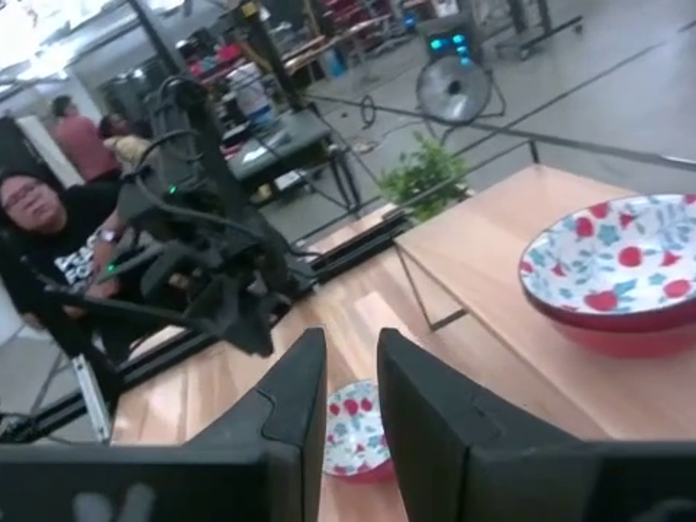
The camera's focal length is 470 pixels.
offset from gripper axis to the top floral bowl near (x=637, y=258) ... Right 22.0 cm, down 5.5 cm.
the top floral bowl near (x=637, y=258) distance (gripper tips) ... 30.8 cm.
